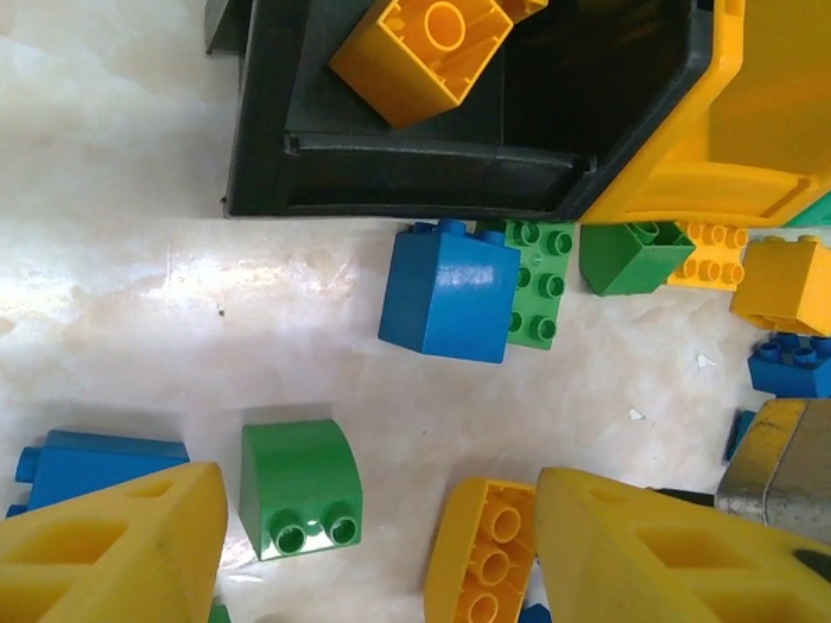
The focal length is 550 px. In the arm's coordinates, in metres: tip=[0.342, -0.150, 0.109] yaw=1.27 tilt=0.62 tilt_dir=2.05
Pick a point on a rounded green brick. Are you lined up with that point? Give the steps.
Rounded green brick: pixel (300, 484)
Going straight down, the gripper lands at: (247, 388)
Gap right in the picture ~ 0.010 m
Gap up in the picture ~ -0.024 m
Picture right, in the arm's axes = (cos(yaw), sin(yaw)) = (cos(1.27), sin(1.27)) = (0.296, 0.955)
Picture up, in the arm's axes = (-sin(yaw), cos(yaw)) = (-0.955, 0.296)
Move = gap right * picture right + gap up * picture up = 0.010 * (0.296, 0.955) + (-0.024) * (-0.955, 0.296) = (0.026, 0.002) m
Target = tip + move = (0.342, -0.150) + (0.026, 0.002) = (0.368, -0.148) m
Length of the move = sqrt(0.026**2 + 0.002**2) = 0.026 m
Lined up (within 0.02 m)? 0.026 >= 0.02, so no
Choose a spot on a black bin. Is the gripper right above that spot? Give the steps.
Black bin: pixel (412, 176)
Going straight down, the gripper lands at: (247, 388)
Gap right in the picture ~ 0.036 m
Gap up in the picture ~ 0.066 m
Picture right, in the arm's axes = (cos(yaw), sin(yaw)) = (cos(1.27), sin(1.27)) = (0.296, 0.955)
Picture up, in the arm's axes = (-sin(yaw), cos(yaw)) = (-0.955, 0.296)
Move = gap right * picture right + gap up * picture up = 0.036 * (0.296, 0.955) + 0.066 * (-0.955, 0.296) = (-0.052, 0.054) m
Target = tip + move = (0.342, -0.150) + (-0.052, 0.054) = (0.290, -0.096) m
Length of the move = sqrt((-0.052)**2 + 0.054**2) = 0.075 m
Lined up (within 0.02 m)? 0.075 >= 0.02, so no
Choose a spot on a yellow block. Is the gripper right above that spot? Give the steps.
Yellow block: pixel (418, 36)
Going straight down, the gripper lands at: (247, 388)
Gap right in the picture ~ 0.036 m
Gap up in the picture ~ 0.103 m
Picture right, in the arm's axes = (cos(yaw), sin(yaw)) = (cos(1.27), sin(1.27)) = (0.296, 0.955)
Picture up, in the arm's axes = (-sin(yaw), cos(yaw)) = (-0.955, 0.296)
Move = gap right * picture right + gap up * picture up = 0.036 * (0.296, 0.955) + 0.103 * (-0.955, 0.296) = (-0.088, 0.065) m
Target = tip + move = (0.342, -0.150) + (-0.088, 0.065) = (0.254, -0.085) m
Length of the move = sqrt((-0.088)**2 + 0.065**2) = 0.109 m
Lined up (within 0.02 m)? 0.109 >= 0.02, so no
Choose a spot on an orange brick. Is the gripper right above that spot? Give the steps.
Orange brick: pixel (484, 554)
Going straight down, the gripper lands at: (247, 388)
Gap right in the picture ~ 0.079 m
Gap up in the picture ~ -0.062 m
Picture right, in the arm's axes = (cos(yaw), sin(yaw)) = (cos(1.27), sin(1.27)) = (0.296, 0.955)
Picture up, in the arm's axes = (-sin(yaw), cos(yaw)) = (-0.955, 0.296)
Move = gap right * picture right + gap up * picture up = 0.079 * (0.296, 0.955) + (-0.062) * (-0.955, 0.296) = (0.083, 0.057) m
Target = tip + move = (0.342, -0.150) + (0.083, 0.057) = (0.425, -0.093) m
Length of the move = sqrt(0.083**2 + 0.057**2) = 0.101 m
Lined up (within 0.02 m)? 0.101 >= 0.02, so no
